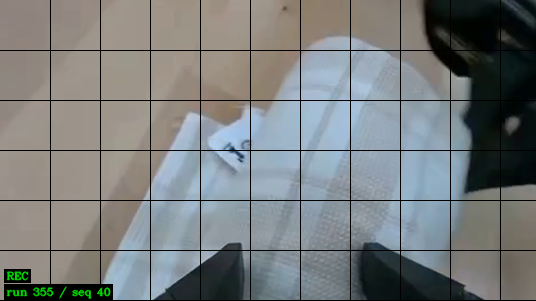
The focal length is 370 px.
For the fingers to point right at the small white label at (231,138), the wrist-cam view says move up.
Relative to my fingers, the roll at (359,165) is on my right.
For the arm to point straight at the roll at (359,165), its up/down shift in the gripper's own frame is 0.024 m up.
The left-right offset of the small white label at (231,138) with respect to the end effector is 0.029 m to the left.
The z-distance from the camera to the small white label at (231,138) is 0.182 m.
